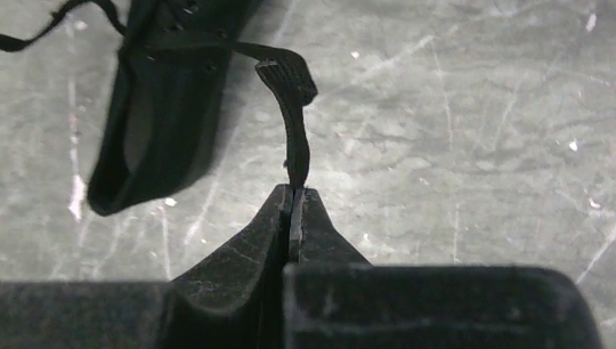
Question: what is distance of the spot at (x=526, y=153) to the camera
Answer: Approximately 0.280 m.

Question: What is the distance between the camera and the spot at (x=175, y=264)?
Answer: That's 0.376 m.

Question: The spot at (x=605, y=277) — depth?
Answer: The depth is 0.285 m.

